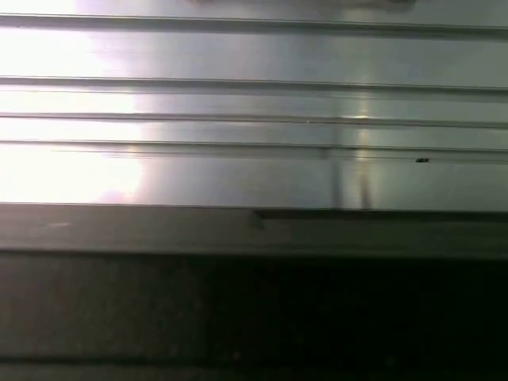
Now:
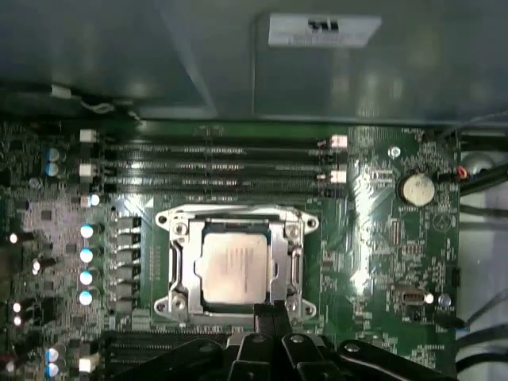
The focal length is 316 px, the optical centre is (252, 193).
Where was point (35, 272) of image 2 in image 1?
out of view
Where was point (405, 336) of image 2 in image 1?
out of view
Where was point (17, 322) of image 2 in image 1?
out of view
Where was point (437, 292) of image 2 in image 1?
out of view
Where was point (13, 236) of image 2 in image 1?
out of view
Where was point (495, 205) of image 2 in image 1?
out of view
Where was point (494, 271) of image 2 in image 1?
out of view
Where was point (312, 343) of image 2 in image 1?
on the gripper
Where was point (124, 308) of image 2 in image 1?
out of view
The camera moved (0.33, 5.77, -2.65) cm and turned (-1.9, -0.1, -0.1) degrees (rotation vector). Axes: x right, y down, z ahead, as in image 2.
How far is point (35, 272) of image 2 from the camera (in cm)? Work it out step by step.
Match in image 1: out of view, so can't triangulate
Estimated depth ≈ 19.5 cm
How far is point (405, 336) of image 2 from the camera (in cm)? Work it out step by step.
Match in image 1: out of view, so can't triangulate
Estimated depth ≈ 20.1 cm
